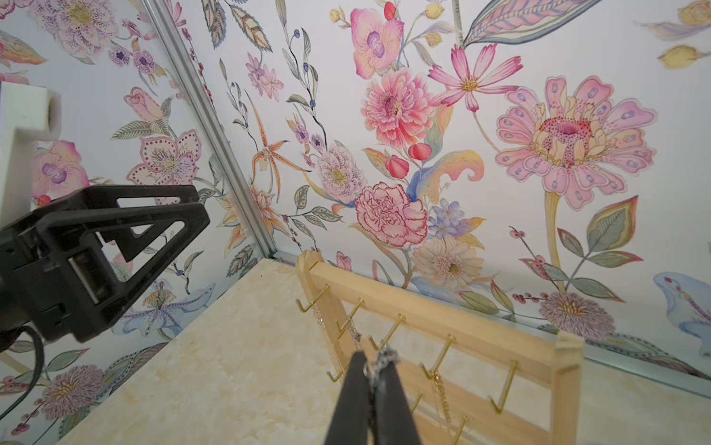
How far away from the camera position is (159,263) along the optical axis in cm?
21.0

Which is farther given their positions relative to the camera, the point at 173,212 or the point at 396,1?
the point at 396,1

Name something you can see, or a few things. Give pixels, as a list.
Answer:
- top hooks (443, 353)
- necklace (387, 355)

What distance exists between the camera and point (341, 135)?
541 millimetres

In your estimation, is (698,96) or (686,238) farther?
(686,238)

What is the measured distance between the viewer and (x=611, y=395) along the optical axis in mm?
395

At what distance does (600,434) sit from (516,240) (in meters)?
0.220

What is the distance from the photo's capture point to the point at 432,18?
0.353 metres

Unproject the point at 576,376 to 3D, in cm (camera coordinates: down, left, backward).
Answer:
(7.1, -11.2, -16.3)

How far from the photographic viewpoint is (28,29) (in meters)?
0.531

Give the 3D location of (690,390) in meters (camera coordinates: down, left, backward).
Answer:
(0.187, -0.404, -0.385)

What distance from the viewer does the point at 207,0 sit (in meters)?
0.568

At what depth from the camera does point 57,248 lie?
0.173 meters

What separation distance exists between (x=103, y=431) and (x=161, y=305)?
0.228 m

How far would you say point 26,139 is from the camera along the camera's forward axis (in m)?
0.186

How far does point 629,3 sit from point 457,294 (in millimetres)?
440

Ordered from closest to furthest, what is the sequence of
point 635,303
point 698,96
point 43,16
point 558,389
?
point 558,389, point 698,96, point 635,303, point 43,16
